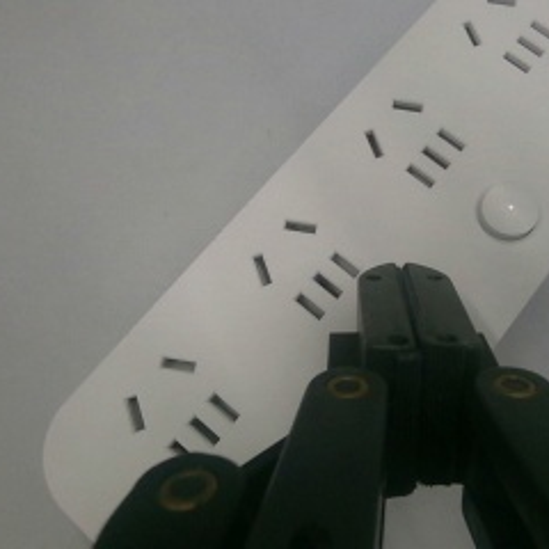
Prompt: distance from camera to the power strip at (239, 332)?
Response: 115 mm.

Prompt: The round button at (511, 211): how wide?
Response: 14 mm.

